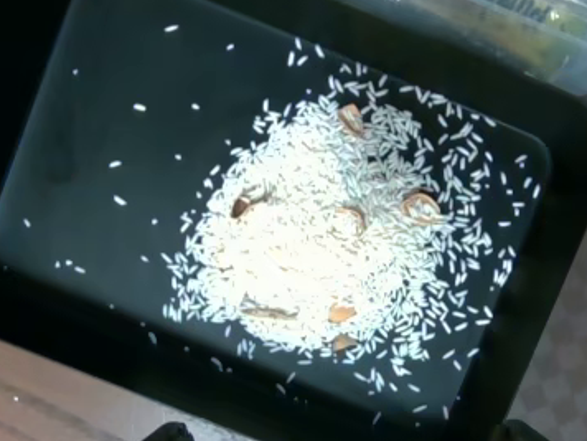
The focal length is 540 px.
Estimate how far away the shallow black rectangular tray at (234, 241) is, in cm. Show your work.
Real span ~ 18.9 cm
Edge pixels: (171, 404), (328, 0)
Apparent span = sqrt((328 - 171)**2 + (404 - 0)**2) = 433 px
Distance from the camera = focal length * real span / apparent span = 540 * 18.9 / 433 = 23.6 cm
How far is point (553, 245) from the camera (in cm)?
24.9
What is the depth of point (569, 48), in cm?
20.5
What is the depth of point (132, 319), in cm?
26.6
